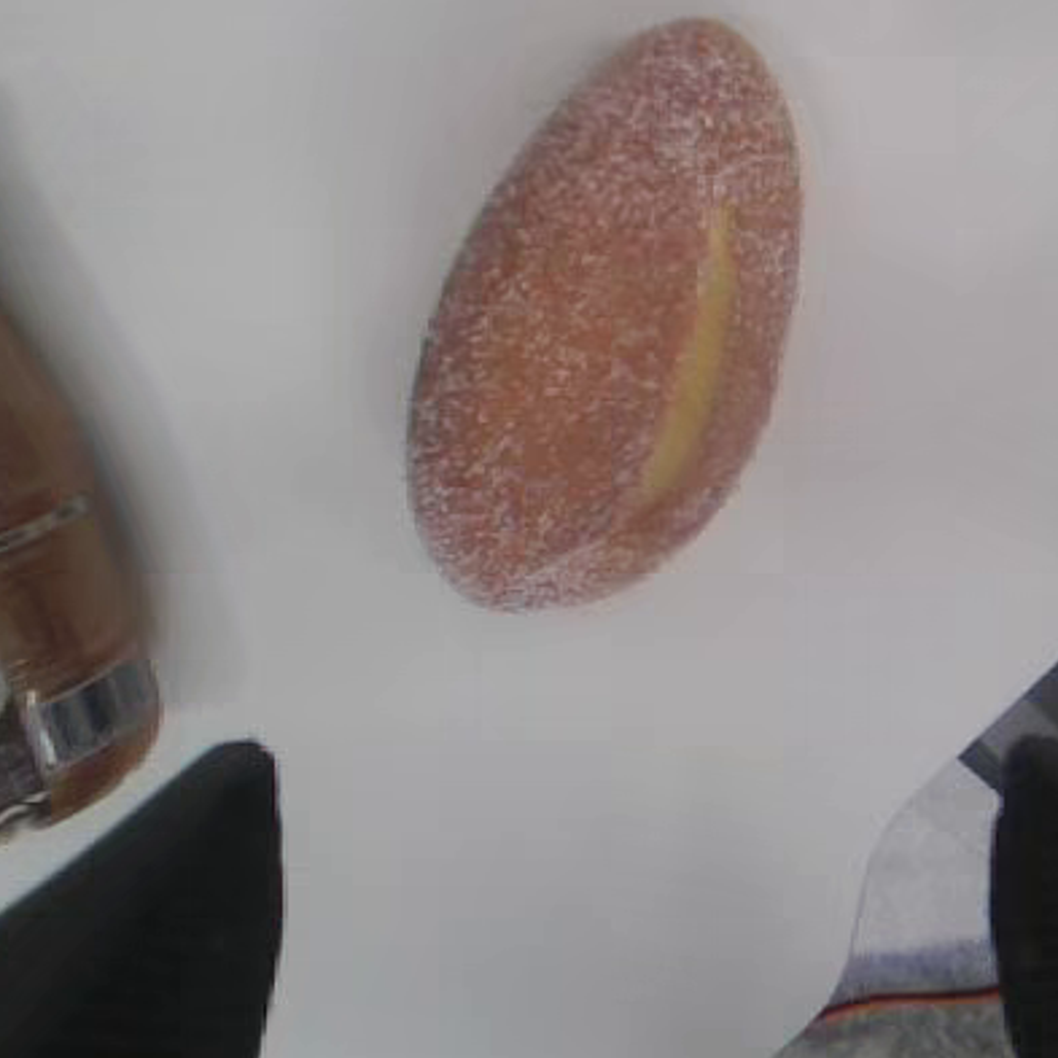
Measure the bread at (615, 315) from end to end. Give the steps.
True size: about 10.9 cm
Opposite edges: (528, 606), (703, 23)
Size in the image = sqrt((703 - 528)^2 + (606 - 23)^2) = 609 px
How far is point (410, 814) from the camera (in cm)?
31.3
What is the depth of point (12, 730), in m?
0.246
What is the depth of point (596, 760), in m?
0.307
